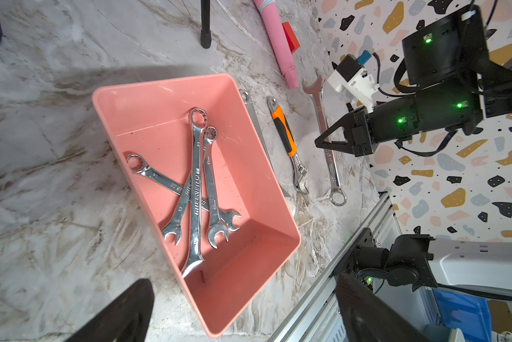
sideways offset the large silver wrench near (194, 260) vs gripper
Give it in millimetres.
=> left 66 mm
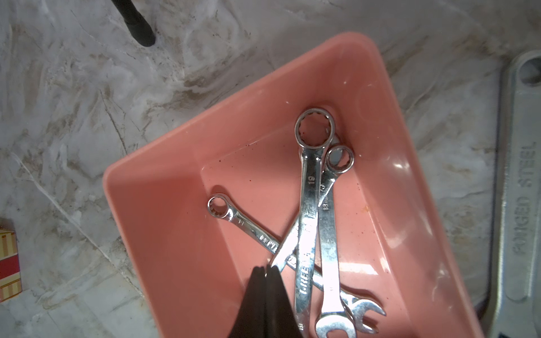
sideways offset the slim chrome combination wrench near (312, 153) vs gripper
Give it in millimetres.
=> right 34 mm
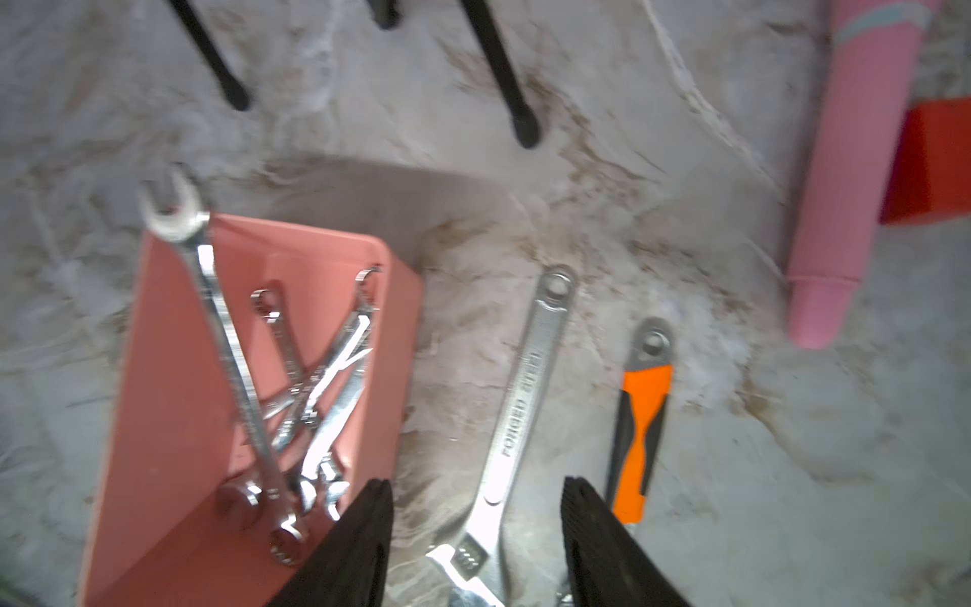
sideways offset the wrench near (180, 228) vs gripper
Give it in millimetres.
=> left 169 mm
